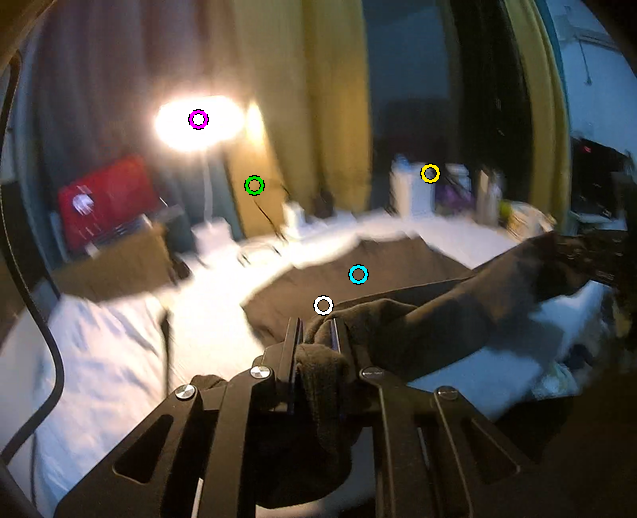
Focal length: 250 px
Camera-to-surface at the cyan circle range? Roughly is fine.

0.45 m.

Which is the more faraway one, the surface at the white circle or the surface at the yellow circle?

The surface at the yellow circle.

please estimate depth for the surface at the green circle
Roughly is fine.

0.54 m.

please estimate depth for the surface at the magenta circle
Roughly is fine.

0.36 m.

